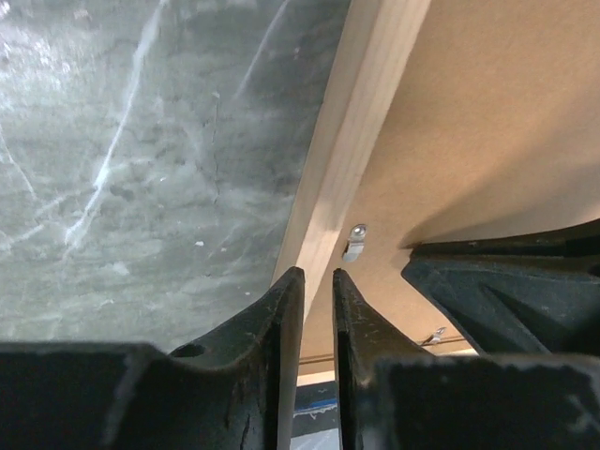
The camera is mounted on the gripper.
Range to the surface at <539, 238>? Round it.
About 17 cm

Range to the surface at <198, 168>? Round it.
About 15 cm

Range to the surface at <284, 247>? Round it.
About 19 cm

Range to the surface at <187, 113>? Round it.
About 14 cm

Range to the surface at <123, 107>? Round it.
About 13 cm

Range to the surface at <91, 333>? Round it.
About 20 cm

